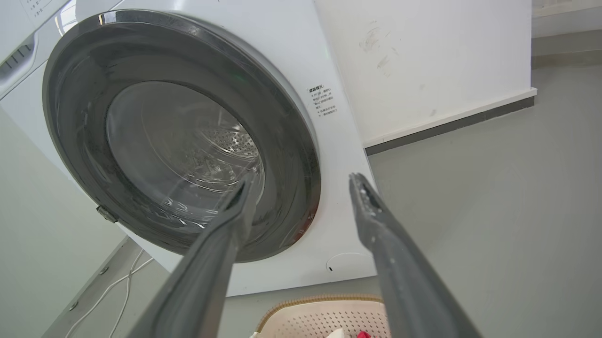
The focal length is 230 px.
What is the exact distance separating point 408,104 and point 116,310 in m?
1.477

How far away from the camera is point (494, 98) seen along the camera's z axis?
87.7 centimetres

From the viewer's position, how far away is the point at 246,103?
0.325 meters

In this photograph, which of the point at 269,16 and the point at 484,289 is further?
the point at 484,289

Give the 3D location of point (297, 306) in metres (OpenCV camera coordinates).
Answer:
(-0.004, 0.292, 0.480)

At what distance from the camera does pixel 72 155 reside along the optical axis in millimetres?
424

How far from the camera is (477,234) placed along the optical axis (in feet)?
1.890

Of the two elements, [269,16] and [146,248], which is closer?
[269,16]

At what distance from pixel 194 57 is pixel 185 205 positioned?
1.161ft

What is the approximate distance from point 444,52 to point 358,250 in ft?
2.529

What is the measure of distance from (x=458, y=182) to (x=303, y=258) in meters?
0.560

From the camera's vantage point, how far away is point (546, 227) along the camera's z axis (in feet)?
1.685

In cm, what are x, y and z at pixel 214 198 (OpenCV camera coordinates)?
(-19.8, 7.2, 54.0)

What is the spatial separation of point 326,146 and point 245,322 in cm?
58.0

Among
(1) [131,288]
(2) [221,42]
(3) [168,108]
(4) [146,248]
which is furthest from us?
(1) [131,288]

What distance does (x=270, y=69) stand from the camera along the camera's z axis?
30.6 cm

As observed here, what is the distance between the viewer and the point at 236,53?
0.287 meters

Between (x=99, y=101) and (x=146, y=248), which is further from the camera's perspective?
(x=146, y=248)

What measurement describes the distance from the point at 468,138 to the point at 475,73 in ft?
0.790

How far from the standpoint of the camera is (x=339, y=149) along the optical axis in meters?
0.389

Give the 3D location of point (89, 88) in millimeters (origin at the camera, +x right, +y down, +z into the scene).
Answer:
(-327, -123, 349)

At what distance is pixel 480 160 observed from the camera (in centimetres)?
76.6

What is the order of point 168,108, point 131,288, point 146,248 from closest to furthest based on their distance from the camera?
point 168,108 → point 146,248 → point 131,288
